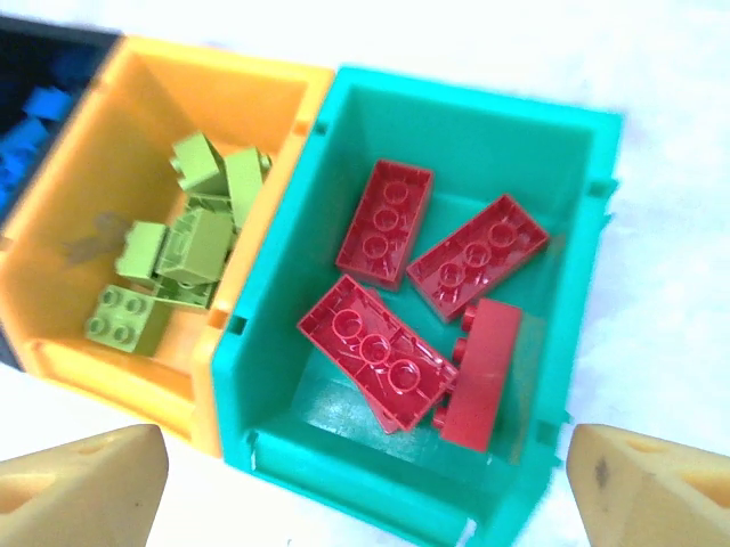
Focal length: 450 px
### Between the orange-yellow bin @ column 217, row 66 and the spot at pixel column 632, row 65, which is nearer the lens? Use a full sentence.
Measured from the camera, the closer of the spot at pixel column 632, row 65 and the orange-yellow bin @ column 217, row 66 is the orange-yellow bin @ column 217, row 66.

### Can you measure the spot at pixel column 557, row 242 to the green bin @ column 456, row 109? Reply in plain English.
Straight-line distance, the spot at pixel column 557, row 242 to the green bin @ column 456, row 109: 2.7 inches.

### What's the as-the-crow-flies distance from the spot at pixel column 627, row 308 to the orange-yellow bin @ column 217, row 66? Use a full sentence.
Between the spot at pixel column 627, row 308 and the orange-yellow bin @ column 217, row 66, the distance is 9.3 inches.

### If I'm looking through this camera, how far away is the green bin @ column 456, row 109? Use a full sentence.
The estimated depth of the green bin @ column 456, row 109 from the camera is 7.3 inches.

